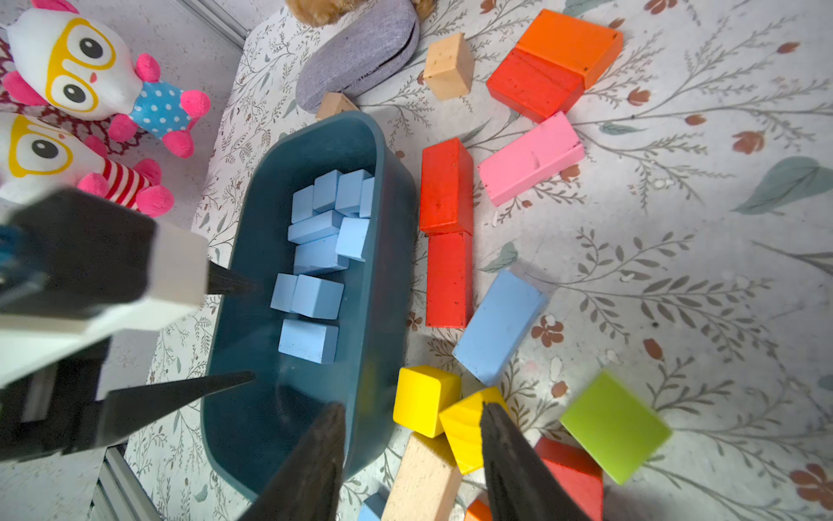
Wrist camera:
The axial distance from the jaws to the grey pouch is 263 mm.
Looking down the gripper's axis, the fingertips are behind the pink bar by 130 mm.
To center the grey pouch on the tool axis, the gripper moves 52 mm left and 128 mm up.
